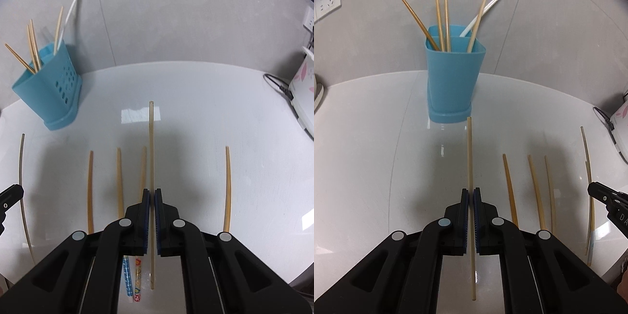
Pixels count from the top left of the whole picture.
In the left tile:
- Range to the holder at pixel (49,89)?
A: 17 centimeters B: 10 centimeters C: 29 centimeters
- A
- Judge whether the counter at pixel (65,189) lies more than 13 centimeters away from the camera.
A: Yes B: No
- A
- what's the real distance the surface at (256,115) to the counter at pixel (65,189)
A: 39 centimeters B: 82 centimeters C: 173 centimeters
- A
- I need to know if the surface at (176,122) is closer than 10 centimeters to the camera.
A: No B: Yes
- A
- How far into the scene is the surface at (59,94), counting from the camera?
A: 20 centimeters B: 43 centimeters
- A
- Depth of the surface at (230,218) from the viewer?
A: 18 centimeters B: 12 centimeters
- A
- How much is the distance from the surface at (176,122) to the holder at pixel (49,89)?
A: 22 centimeters B: 2 centimeters C: 10 centimeters D: 5 centimeters
- A
